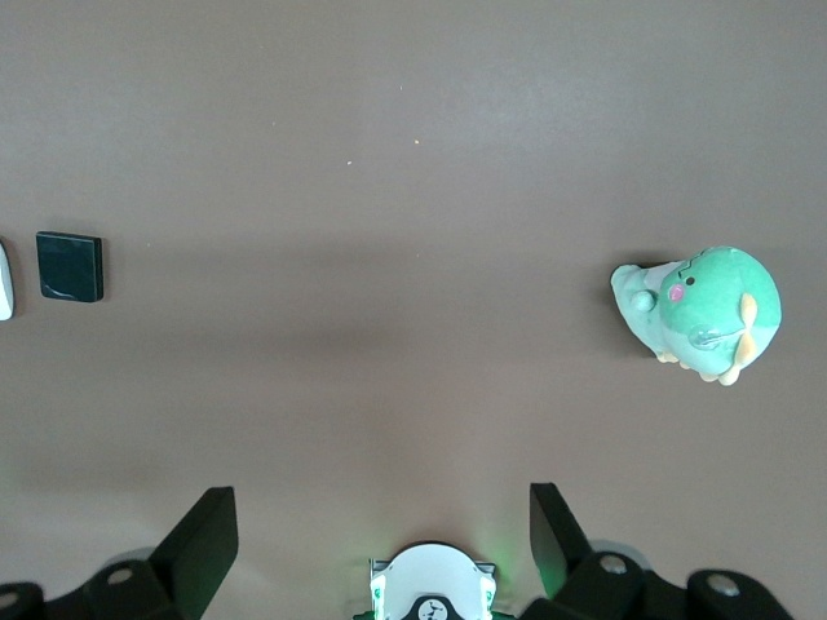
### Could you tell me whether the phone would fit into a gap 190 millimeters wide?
Yes.

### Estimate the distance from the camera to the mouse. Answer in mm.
631

